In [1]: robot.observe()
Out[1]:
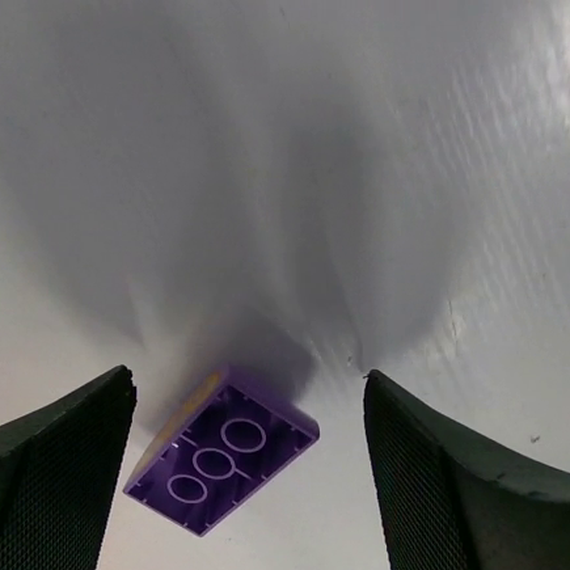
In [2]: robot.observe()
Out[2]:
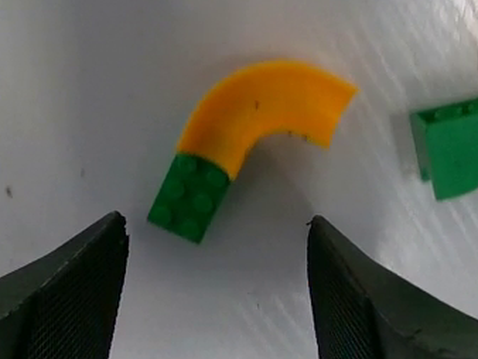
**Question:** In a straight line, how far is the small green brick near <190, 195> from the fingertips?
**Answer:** 1.2 cm

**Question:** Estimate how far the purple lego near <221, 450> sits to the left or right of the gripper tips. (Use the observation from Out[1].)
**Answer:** left by 0.7 cm

